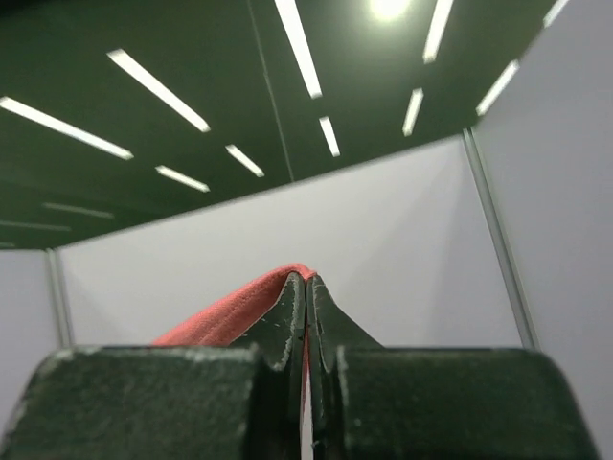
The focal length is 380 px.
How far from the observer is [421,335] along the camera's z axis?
0.92m

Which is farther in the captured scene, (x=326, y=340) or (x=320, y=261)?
(x=320, y=261)

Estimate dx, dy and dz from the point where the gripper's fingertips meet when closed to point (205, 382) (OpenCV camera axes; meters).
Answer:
(-0.007, -0.006, -0.117)

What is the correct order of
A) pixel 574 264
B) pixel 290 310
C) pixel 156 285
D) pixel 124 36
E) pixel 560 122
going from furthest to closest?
pixel 124 36, pixel 156 285, pixel 574 264, pixel 560 122, pixel 290 310

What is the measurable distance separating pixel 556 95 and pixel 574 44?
0.08 meters

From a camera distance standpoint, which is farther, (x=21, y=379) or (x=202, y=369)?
(x=21, y=379)

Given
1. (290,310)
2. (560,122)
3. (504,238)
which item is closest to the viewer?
(290,310)

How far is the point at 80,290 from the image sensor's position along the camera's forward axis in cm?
108.7

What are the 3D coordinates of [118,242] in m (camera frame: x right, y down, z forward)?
(-0.556, 0.025, 1.079)

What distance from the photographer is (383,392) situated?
1.25 inches

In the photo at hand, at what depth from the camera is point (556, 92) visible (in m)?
0.58

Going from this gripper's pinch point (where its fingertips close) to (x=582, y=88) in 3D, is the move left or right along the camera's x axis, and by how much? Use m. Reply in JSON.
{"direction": "right", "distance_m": 0.386}

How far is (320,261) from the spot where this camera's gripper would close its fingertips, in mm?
832

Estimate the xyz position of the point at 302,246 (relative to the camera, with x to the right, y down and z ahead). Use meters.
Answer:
(-0.021, 0.033, 0.989)

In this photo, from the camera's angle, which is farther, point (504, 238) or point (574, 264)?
point (504, 238)

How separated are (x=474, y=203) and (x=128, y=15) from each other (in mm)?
1674

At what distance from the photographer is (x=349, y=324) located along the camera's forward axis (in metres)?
0.09

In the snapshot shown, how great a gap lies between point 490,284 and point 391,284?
0.779ft

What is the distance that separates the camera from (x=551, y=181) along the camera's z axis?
65.2 cm

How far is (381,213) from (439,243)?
0.528ft

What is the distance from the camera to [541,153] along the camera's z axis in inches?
26.00

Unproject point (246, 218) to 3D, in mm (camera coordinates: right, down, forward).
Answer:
(-173, -41, 1020)

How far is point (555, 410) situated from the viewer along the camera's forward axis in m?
0.03

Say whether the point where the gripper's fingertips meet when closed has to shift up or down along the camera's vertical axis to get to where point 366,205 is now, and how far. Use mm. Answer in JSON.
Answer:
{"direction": "up", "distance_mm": 93}

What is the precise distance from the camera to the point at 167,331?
1036mm

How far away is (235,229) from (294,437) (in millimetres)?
980

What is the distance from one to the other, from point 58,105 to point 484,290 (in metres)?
1.92
